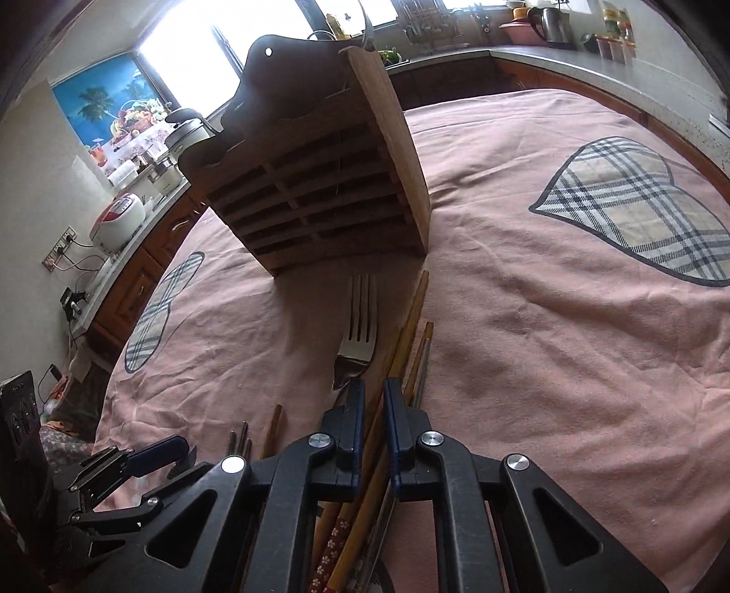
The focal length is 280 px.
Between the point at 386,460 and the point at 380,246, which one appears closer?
the point at 386,460

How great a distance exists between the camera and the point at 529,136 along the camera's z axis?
0.228m

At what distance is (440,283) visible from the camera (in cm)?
16.3

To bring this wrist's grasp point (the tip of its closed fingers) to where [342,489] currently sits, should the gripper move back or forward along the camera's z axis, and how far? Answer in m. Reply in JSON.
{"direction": "back", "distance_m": 0.062}

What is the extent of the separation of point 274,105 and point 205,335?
20.0 centimetres

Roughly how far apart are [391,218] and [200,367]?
0.193m

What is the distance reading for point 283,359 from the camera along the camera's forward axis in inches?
6.90

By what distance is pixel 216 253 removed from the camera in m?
0.327

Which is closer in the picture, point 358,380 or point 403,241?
point 358,380

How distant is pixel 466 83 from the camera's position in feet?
2.708

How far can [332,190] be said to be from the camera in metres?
0.163

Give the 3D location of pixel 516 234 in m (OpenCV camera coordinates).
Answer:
(0.095, -0.051, 0.161)

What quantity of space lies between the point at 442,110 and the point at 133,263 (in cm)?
111.2

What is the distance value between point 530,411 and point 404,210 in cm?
13.0

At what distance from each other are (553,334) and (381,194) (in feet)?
0.403

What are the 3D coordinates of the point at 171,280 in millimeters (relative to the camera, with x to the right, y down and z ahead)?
(-312, -51, 358)

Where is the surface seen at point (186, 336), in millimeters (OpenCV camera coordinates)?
(-188, 24, 241)

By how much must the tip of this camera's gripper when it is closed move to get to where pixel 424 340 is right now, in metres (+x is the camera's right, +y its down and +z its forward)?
(0.027, -0.022, 0.016)

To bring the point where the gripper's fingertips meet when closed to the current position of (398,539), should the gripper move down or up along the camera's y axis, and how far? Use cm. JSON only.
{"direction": "down", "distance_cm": 5.9}

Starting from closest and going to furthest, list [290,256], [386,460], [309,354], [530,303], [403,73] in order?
[386,460], [530,303], [309,354], [290,256], [403,73]

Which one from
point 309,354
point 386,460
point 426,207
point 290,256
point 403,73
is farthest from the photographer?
point 403,73

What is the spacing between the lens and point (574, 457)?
79mm

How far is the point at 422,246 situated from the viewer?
0.593 feet

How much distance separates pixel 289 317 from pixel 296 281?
35 mm

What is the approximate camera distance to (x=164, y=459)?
0.142 metres

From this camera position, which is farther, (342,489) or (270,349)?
(270,349)

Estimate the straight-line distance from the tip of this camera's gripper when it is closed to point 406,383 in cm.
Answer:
1.7
